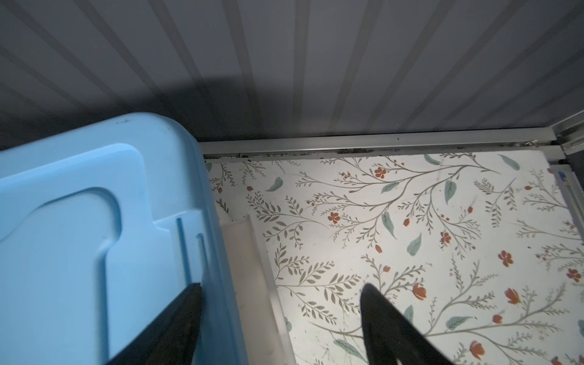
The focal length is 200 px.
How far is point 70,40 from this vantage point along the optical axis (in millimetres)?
185

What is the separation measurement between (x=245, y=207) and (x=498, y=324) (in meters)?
0.32

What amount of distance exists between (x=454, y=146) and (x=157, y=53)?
408 millimetres

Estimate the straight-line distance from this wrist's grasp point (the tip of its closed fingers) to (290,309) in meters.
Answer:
0.18

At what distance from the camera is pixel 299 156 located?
32.2 cm

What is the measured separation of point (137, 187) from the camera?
0.11 metres

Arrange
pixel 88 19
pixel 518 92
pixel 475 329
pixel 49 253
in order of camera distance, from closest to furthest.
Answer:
pixel 49 253 < pixel 88 19 < pixel 475 329 < pixel 518 92

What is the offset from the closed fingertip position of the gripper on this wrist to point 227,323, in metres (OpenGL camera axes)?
(-0.023, -0.011, 0.002)

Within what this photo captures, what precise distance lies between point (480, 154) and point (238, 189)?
0.35 meters

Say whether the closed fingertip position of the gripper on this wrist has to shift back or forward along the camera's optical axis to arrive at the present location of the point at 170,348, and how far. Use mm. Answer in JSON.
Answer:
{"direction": "back", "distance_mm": 26}

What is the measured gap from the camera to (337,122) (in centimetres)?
30.8

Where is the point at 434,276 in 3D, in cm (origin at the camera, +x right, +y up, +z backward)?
(18.8, -11.3, -25.1)

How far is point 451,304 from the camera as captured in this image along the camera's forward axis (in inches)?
9.48

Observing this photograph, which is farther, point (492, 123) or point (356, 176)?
point (492, 123)

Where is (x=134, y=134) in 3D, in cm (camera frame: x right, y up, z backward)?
(-8.5, 2.3, -11.9)

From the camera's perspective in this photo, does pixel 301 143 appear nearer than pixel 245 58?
No

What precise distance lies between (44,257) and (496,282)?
0.41 m

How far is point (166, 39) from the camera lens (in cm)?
18.6

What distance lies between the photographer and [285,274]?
0.26m

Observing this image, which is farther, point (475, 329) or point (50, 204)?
point (475, 329)

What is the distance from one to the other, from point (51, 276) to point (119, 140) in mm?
72

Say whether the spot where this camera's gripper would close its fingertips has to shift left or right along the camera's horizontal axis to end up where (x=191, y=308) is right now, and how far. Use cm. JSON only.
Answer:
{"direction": "left", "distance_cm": 3.5}

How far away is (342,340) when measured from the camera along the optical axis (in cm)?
23.6

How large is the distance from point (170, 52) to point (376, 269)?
0.32 metres

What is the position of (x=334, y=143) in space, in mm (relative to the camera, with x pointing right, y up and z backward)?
(85, 52, -328)

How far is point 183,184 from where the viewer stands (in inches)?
4.34

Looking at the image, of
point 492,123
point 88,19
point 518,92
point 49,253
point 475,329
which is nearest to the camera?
point 49,253
